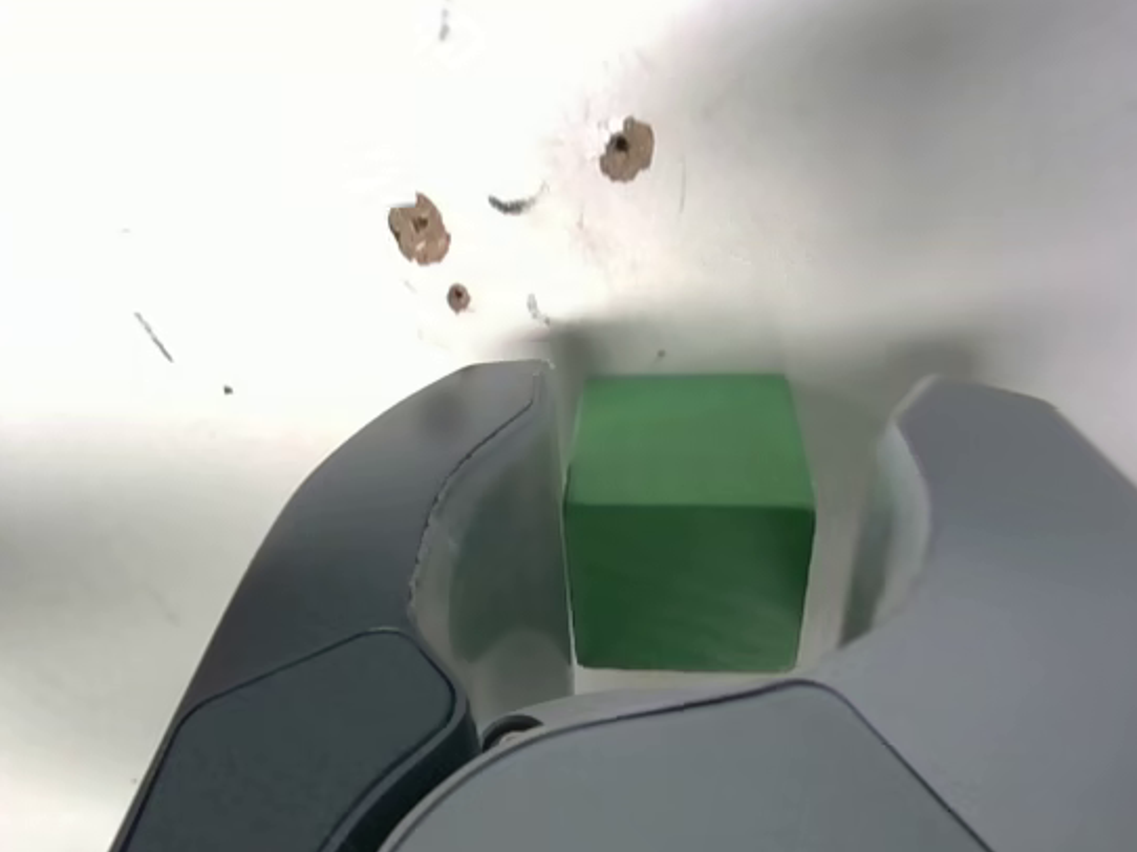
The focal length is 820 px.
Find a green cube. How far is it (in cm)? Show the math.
Location: (691, 521)
Endpoints: (565, 522), (814, 522)
Size in the image = 814 - 565 = 249 px
Physical size ~ 3.6 cm
Depth = focal length * physical size / size in the image = 820 * 3.6 / 249 = 11.9 cm
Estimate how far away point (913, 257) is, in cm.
13.9
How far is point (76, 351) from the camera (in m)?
0.172
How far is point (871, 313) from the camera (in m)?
0.146
